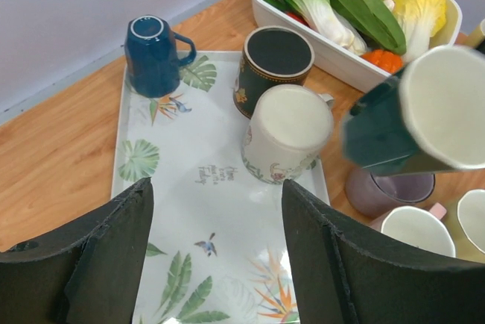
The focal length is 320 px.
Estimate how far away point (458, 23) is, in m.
0.573
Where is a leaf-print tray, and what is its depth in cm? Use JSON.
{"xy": [217, 271], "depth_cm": 42.1}
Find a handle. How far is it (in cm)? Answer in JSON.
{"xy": [188, 59], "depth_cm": 56.1}
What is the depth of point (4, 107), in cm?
51.8
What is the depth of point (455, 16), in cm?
58.5
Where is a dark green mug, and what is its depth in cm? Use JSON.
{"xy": [278, 54], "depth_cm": 45.2}
